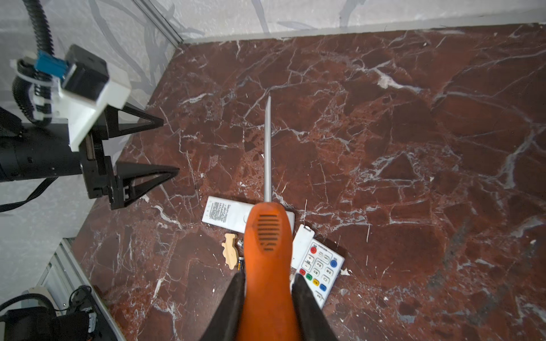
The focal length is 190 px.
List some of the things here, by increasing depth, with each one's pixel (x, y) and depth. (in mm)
1. white remote control: [320, 266]; 267 mm
2. white remote control: [232, 215]; 348 mm

